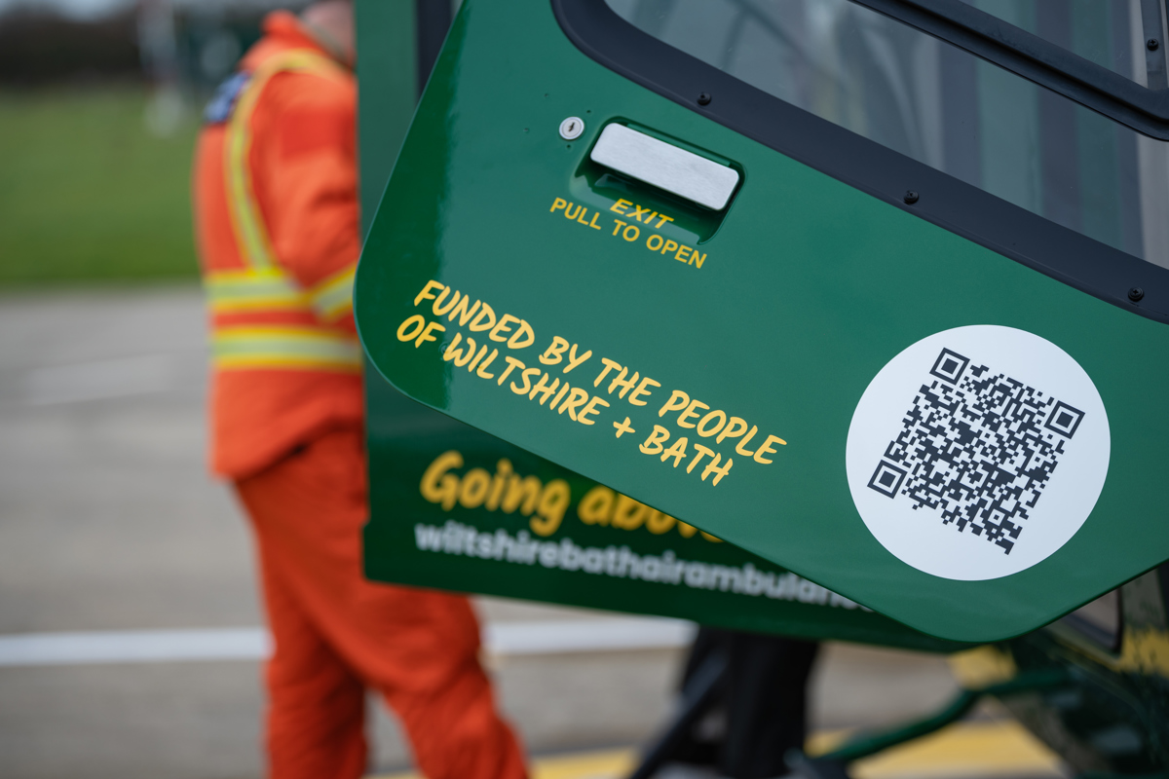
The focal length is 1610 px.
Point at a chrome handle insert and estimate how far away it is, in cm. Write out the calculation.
Pixel: (665, 166)
Edge pixels: (596, 140), (733, 192)
Size in the image = √((733 - 596)² + (192 - 140)²) = 147 px
Actual size ≈ 10.6 cm
Distance from the camera = focal length · actual size / size in the image = 1610 · 10.6 / 147 = 116.1 cm
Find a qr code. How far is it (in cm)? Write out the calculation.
Pixel: (976, 450)
Edge pixels: (869, 485), (1081, 412)
Size in the image = √((1081 - 869)² + (485 - 412)²) = 224 px
Actual size ≈ 16.0 cm
Distance from the camera = focal length · actual size / size in the image = 1610 · 16.0 / 224 = 115.0 cm
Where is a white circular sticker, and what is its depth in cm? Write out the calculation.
Pixel: (978, 451)
Edge pixels: (861, 516), (1095, 388)
Size in the image = √((1095 - 861)² + (516 - 388)²) = 267 px
Actual size ≈ 19.0 cm
Distance from the camera = focal length · actual size / size in the image = 1610 · 19.0 / 267 = 114.6 cm
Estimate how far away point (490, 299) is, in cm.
116.8
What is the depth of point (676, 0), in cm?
121.9
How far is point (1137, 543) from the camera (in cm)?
113.5
